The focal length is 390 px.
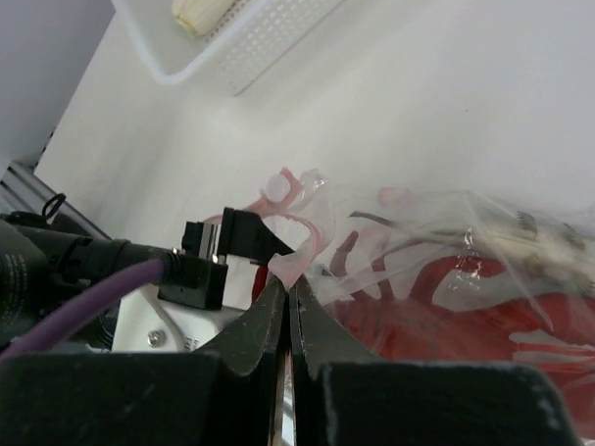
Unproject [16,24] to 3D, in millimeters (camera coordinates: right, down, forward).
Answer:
(-453, -320, 615)

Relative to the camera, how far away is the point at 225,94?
486 millimetres

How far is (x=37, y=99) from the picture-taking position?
0.69m

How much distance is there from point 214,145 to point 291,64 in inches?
5.35

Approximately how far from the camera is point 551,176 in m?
0.31

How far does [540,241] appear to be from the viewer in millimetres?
291

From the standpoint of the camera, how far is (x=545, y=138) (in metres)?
0.32

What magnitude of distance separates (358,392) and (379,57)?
1.397 ft

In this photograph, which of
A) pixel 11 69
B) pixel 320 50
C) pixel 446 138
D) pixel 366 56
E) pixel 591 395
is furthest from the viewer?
pixel 11 69

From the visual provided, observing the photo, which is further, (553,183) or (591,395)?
(553,183)

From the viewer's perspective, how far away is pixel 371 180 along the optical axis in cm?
37.9

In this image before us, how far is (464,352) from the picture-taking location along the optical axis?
0.29 meters

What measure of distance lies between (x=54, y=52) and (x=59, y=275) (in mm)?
669

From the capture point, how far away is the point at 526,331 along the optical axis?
10.88 inches

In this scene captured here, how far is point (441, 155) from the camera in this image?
0.35 metres

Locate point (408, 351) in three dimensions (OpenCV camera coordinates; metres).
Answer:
(0.091, 0.106, 0.313)

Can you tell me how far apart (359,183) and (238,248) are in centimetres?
22.5

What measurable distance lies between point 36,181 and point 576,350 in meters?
0.76

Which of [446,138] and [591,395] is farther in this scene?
[446,138]

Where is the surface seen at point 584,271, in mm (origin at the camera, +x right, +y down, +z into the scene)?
(206, 34, 273)

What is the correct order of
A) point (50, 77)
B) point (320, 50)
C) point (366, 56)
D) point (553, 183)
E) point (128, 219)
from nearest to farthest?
point (553, 183) → point (366, 56) → point (320, 50) → point (128, 219) → point (50, 77)

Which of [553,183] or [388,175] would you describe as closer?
[553,183]

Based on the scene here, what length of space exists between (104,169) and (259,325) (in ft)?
1.85
